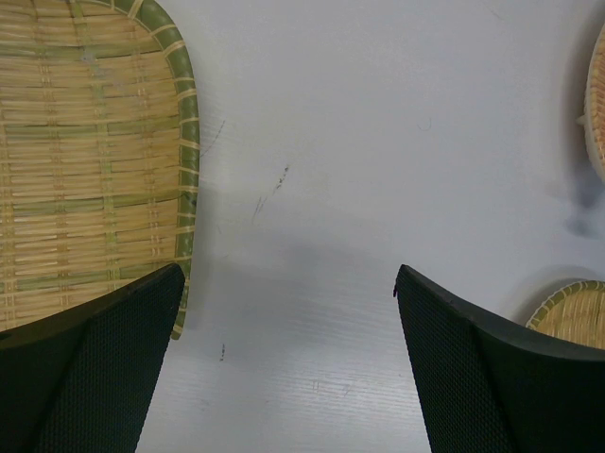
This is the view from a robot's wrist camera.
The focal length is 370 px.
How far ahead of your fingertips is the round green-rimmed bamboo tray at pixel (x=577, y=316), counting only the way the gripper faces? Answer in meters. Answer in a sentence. The fingertips would come level with the round green-rimmed bamboo tray at pixel (x=577, y=316) after a forward move of 0.075 meters.
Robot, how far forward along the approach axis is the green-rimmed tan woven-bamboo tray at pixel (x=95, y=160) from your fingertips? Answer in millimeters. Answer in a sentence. Moving straight along its axis, the tool tip reaches the level of the green-rimmed tan woven-bamboo tray at pixel (x=95, y=160) after 88 millimeters.
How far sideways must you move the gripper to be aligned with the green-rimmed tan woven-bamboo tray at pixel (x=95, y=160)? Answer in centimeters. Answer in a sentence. Taken left-right from the claw, the green-rimmed tan woven-bamboo tray at pixel (x=95, y=160) is located 11.8 centimeters to the left.
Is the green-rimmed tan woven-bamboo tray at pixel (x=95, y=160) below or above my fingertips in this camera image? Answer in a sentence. The green-rimmed tan woven-bamboo tray at pixel (x=95, y=160) appears above the fingertips in the camera image.
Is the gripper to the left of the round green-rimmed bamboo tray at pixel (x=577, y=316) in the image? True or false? True
